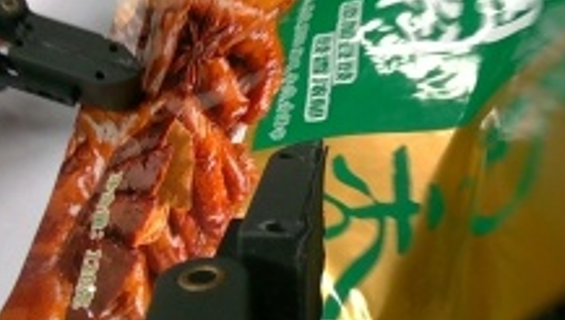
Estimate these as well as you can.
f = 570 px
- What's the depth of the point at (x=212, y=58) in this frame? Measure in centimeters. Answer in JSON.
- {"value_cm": 18.7}
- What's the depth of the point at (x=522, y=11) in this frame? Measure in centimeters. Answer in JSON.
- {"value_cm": 13.0}
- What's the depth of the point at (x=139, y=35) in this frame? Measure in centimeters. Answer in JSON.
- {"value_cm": 23.5}
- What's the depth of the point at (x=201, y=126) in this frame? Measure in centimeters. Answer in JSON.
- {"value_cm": 17.3}
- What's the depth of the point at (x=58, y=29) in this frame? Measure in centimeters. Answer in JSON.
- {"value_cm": 20.6}
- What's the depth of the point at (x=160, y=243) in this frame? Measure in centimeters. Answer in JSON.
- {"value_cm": 16.5}
